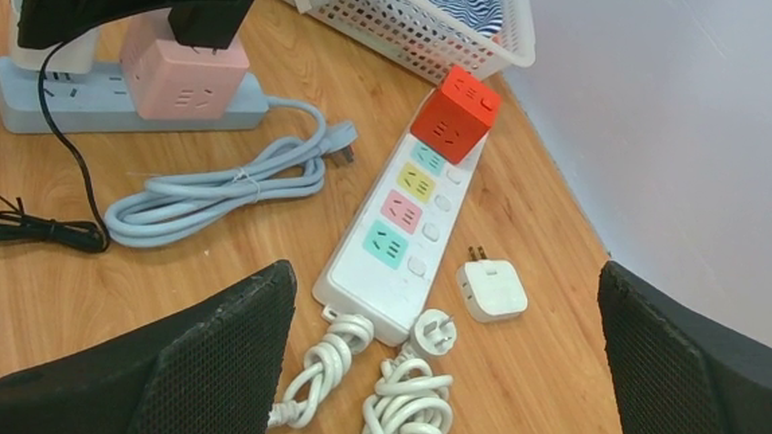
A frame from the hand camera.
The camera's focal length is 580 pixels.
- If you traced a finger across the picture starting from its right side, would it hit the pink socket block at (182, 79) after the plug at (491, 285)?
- yes
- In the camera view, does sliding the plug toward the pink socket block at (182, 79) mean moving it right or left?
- left
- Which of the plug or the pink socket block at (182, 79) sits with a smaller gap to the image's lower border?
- the plug
